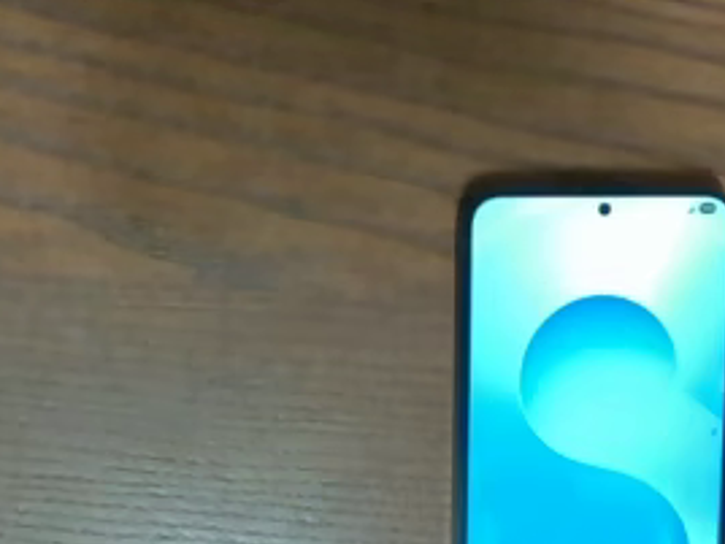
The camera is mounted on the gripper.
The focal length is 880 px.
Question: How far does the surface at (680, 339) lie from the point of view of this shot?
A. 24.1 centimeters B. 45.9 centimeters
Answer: A

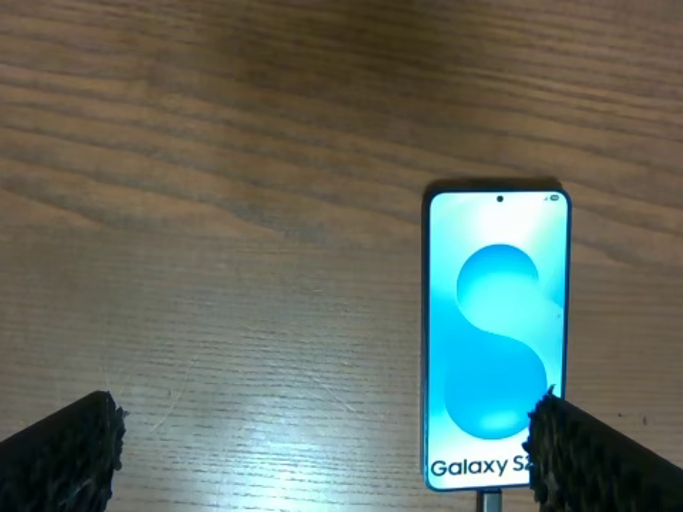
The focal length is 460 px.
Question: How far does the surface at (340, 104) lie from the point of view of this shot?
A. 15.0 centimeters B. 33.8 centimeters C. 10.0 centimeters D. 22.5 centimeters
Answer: D

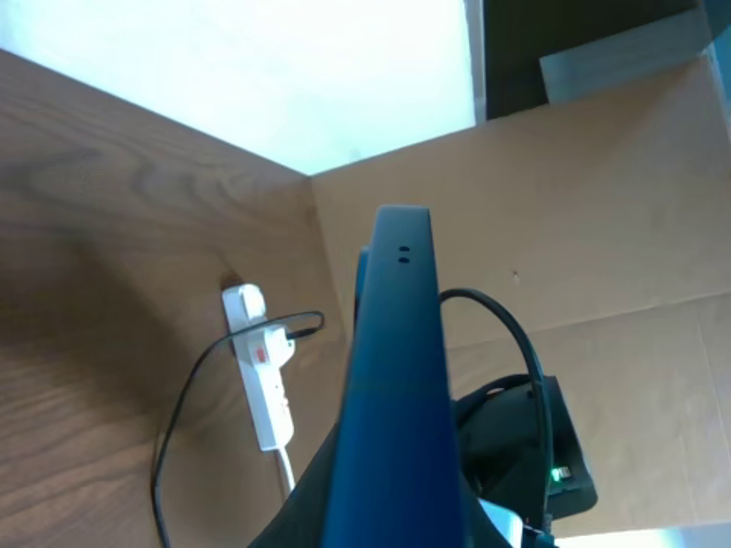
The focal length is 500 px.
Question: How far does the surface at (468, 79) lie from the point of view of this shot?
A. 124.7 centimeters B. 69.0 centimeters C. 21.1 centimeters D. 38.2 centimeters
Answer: B

